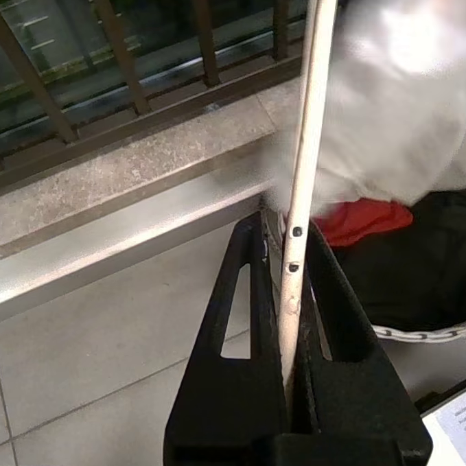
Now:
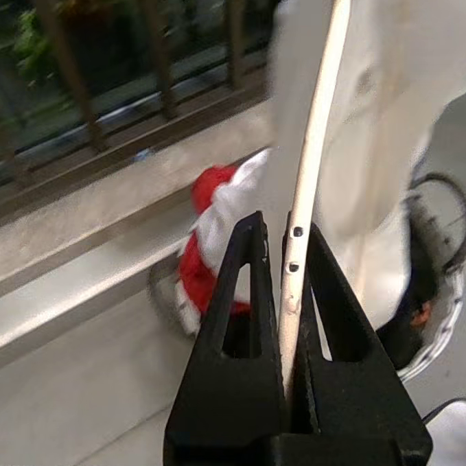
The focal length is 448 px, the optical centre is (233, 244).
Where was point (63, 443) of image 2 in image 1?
[148, 352]
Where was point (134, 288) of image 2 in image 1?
[219, 221]
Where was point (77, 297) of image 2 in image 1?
[170, 224]
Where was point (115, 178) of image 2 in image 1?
[221, 113]
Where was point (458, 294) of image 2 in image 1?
out of view
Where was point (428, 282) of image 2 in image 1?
out of view
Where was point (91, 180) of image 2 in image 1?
[199, 114]
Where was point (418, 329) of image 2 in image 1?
out of view
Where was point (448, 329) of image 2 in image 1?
out of view
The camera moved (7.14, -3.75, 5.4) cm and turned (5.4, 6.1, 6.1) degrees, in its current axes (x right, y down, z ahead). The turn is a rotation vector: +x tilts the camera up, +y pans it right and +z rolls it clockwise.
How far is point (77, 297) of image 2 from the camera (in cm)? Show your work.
Same point in image 1: (170, 224)
Lens distortion: small
With the camera's turn undone = (170, 224) rotated by (-5.4, -6.1, -6.1) degrees = (121, 276)
Parallax in x = 121 - 77 = 44 px
Pixels from centre = 121 - 233 = -112 px
Depth = (focal length * move right - pixels from centre * move ahead) / parallax = (448 * 7.14 - (-112) * 5.4) / 44 = (3198.72 - (-604.8)) / 44 = 3803.52 / 44 = 86.4 cm
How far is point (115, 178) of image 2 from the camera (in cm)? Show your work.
Same point in image 1: (221, 113)
Lens distortion: small
With the camera's turn undone = (221, 113) rotated by (-5.4, -6.1, -6.1) degrees = (162, 161)
Parallax in x = 162 - 115 = 47 px
Pixels from centre = 162 - 233 = -71 px
Depth = (focal length * move right - pixels from centre * move ahead) / parallax = (448 * 7.14 - (-71) * 5.4) / 47 = (3198.72 - (-383.4)) / 47 = 3582.12 / 47 = 76.2 cm
